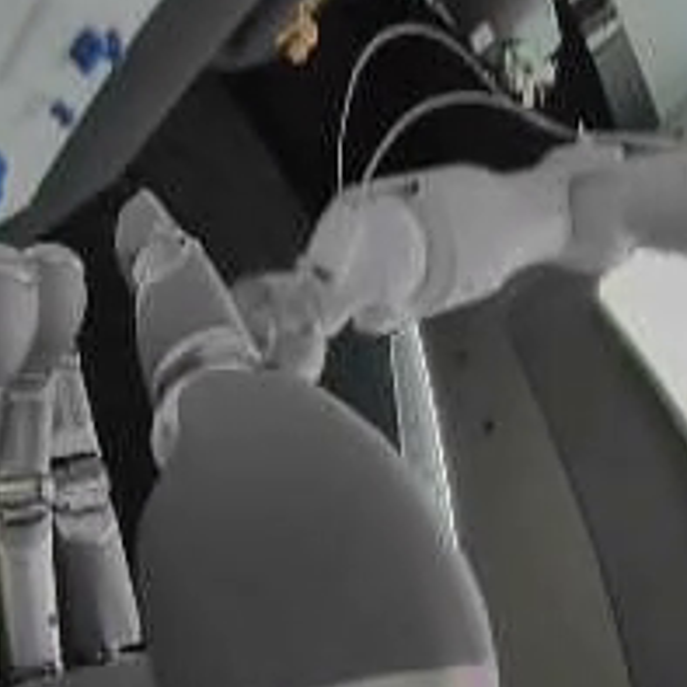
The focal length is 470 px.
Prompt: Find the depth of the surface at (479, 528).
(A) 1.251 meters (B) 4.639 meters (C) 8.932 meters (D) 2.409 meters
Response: (D) 2.409 meters

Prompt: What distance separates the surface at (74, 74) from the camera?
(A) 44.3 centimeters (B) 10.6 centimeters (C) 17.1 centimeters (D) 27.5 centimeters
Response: (D) 27.5 centimeters

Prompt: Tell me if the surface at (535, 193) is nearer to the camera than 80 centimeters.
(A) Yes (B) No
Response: (A) Yes

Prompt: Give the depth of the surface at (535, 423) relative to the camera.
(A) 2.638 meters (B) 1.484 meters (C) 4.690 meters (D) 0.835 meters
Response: (A) 2.638 meters

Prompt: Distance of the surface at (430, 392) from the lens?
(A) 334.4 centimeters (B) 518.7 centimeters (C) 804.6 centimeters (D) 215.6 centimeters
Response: (A) 334.4 centimeters

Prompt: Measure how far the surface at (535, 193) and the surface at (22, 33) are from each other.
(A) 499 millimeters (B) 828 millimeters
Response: (A) 499 millimeters

